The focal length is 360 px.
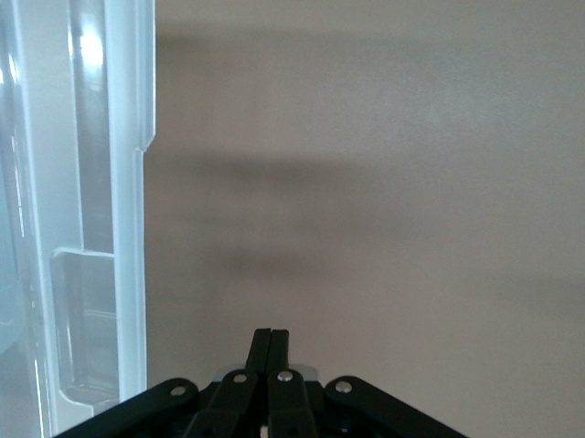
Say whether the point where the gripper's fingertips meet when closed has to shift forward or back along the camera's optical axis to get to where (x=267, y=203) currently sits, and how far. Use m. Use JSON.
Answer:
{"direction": "forward", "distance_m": 0.167}

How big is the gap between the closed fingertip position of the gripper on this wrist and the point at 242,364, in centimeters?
23.2

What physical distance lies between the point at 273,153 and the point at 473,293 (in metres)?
0.221

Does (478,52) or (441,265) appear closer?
(478,52)

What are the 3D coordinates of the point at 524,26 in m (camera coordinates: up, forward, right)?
(0.149, 0.269, 0.176)

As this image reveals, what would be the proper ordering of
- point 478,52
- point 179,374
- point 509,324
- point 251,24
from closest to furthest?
point 478,52 → point 251,24 → point 509,324 → point 179,374

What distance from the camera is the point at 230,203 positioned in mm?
336

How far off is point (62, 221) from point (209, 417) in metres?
0.127

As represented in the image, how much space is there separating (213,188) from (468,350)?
0.286 meters

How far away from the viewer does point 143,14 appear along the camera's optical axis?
0.133 m

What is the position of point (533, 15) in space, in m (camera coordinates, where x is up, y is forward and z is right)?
(0.156, 0.267, 0.181)

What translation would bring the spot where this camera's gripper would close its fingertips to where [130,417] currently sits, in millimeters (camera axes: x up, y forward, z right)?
(5, -67, -35)

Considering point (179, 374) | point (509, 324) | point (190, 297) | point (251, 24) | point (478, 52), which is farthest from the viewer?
point (179, 374)

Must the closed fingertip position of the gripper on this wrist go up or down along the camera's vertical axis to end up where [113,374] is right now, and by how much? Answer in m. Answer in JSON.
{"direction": "down", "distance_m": 0.022}

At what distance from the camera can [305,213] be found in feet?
1.073

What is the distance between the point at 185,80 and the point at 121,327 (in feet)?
0.768

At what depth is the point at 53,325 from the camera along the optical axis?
0.180 m

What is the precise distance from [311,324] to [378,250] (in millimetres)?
101

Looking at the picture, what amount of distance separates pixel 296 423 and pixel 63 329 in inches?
6.00

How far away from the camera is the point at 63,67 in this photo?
0.494 feet

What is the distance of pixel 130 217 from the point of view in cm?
15.3

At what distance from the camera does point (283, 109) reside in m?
0.310

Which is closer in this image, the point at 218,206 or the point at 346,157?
the point at 346,157

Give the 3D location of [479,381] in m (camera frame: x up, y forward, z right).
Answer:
(-0.155, 0.336, 0.177)

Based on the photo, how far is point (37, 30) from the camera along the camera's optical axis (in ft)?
0.489

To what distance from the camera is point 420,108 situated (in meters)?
0.293
